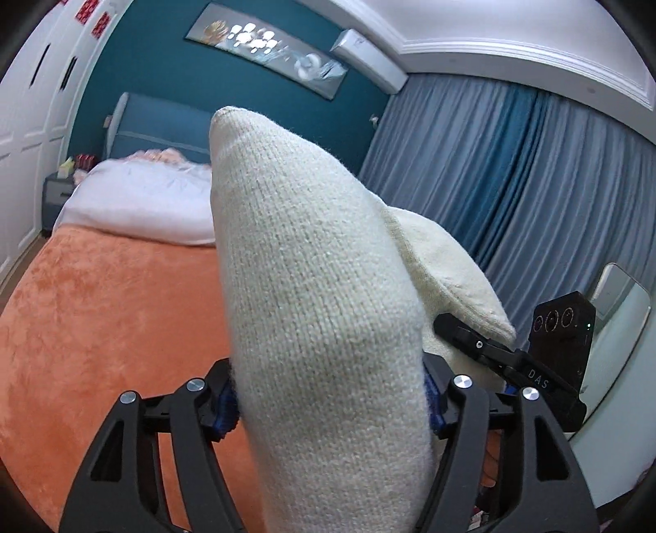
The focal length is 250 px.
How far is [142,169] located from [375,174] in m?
1.98

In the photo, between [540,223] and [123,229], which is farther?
[540,223]

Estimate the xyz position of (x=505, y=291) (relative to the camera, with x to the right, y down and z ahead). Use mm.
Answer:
(1092, 149, 1253)

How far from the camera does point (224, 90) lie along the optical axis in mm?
1401

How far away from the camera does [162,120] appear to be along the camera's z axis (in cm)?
121.2

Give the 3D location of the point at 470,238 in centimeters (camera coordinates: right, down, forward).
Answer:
(96.8, -19.6, 150.2)

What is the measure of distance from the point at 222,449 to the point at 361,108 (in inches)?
103.57

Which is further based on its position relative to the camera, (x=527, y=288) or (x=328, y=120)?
(x=328, y=120)

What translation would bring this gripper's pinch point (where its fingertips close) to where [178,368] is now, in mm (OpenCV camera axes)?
(-326, 189, 319)

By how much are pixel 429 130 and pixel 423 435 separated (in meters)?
2.27

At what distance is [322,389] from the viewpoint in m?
0.07

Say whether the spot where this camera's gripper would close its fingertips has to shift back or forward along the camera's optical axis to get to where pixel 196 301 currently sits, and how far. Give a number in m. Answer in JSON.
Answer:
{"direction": "forward", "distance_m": 0.551}

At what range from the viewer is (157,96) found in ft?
3.70

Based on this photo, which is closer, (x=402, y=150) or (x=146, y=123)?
(x=146, y=123)

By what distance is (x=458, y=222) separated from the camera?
1.58 metres

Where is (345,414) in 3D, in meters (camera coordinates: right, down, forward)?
(0.006, 0.045, 0.067)

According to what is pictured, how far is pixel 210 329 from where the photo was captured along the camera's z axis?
61.3 centimetres

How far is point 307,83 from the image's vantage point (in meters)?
1.71

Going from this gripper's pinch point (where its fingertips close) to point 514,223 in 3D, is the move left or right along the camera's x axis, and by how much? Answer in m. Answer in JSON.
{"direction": "right", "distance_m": 1.162}

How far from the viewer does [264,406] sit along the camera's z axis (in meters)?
0.07

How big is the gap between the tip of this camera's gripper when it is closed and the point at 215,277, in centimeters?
82.4

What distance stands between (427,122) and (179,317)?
2.24m

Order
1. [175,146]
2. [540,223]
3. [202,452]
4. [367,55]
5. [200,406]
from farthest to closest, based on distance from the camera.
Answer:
[367,55] > [175,146] > [540,223] > [200,406] > [202,452]

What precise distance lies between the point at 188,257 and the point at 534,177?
1905mm

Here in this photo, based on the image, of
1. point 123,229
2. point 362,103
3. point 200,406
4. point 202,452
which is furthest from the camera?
point 362,103

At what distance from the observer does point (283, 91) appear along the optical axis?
64.95 inches

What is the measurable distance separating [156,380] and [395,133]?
248.9cm
